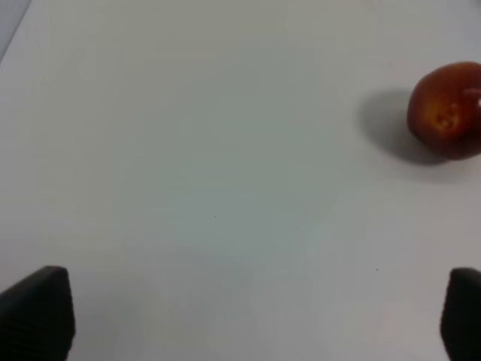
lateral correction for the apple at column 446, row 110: right
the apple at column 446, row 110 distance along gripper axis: 9.5 in
